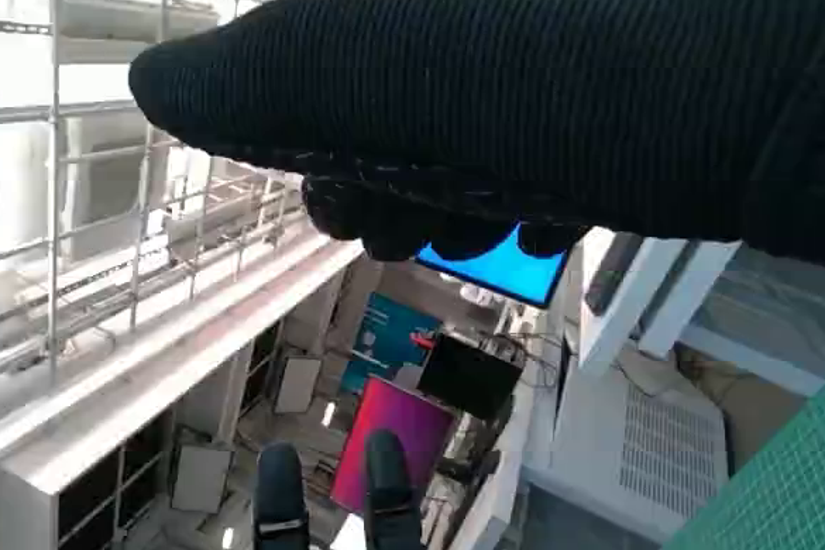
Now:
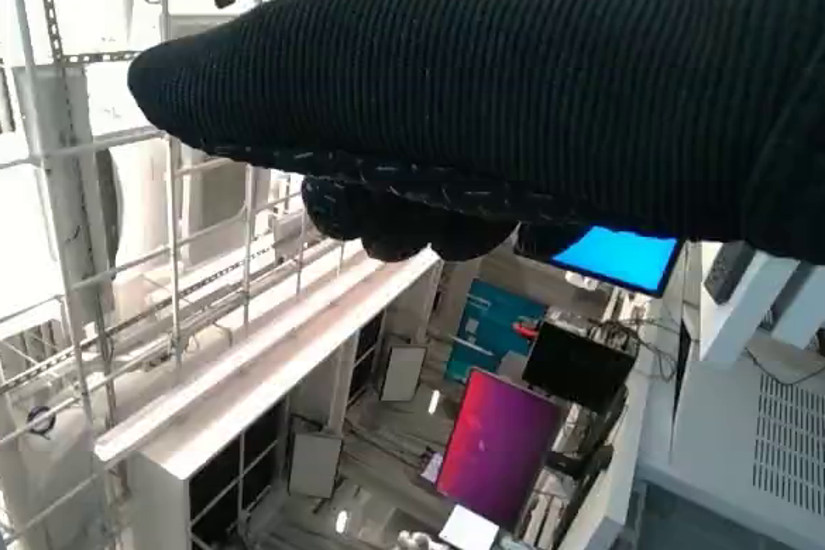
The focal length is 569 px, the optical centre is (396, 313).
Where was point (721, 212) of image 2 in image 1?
on the gripper
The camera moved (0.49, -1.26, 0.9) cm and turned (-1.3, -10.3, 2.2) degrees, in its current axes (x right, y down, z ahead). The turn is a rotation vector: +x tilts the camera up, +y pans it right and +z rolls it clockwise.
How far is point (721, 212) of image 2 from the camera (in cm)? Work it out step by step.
Same point in image 1: it moves with the camera, so can't triangulate
Depth ≈ 6.0 cm
